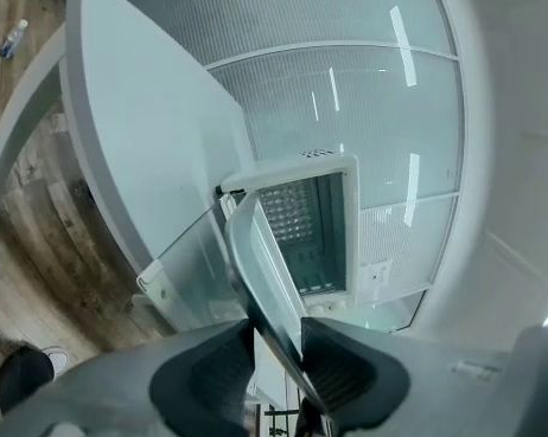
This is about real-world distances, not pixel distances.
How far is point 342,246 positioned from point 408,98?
3.948 ft

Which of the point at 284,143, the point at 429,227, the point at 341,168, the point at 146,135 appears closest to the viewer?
the point at 146,135

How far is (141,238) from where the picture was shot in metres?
0.14

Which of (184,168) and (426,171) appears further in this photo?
(426,171)

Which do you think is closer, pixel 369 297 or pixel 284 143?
pixel 284 143

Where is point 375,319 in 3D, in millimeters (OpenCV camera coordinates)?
(1197, 1178, 1758)

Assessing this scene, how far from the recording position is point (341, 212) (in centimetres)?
36.9

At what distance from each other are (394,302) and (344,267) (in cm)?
188.3

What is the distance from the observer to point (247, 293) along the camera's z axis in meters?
0.09

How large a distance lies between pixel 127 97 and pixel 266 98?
0.97m

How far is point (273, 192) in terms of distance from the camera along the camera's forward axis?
0.57 metres

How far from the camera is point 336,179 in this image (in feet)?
1.14

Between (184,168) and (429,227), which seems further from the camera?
(429,227)

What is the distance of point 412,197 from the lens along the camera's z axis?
3.761ft

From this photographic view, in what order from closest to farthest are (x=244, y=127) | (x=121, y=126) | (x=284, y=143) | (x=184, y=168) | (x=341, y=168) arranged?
1. (x=121, y=126)
2. (x=184, y=168)
3. (x=341, y=168)
4. (x=244, y=127)
5. (x=284, y=143)

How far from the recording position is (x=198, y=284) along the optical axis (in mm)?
205

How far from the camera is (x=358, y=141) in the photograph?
39.62 inches

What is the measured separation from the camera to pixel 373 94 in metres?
0.89

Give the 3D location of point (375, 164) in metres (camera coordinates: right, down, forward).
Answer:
(0.661, -0.362, 1.058)

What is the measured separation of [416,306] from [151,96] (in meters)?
2.73

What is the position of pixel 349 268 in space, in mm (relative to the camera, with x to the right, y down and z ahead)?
(179, 117, 395)

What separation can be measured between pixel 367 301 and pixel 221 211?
71.78 inches

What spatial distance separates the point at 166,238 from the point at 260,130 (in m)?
0.98
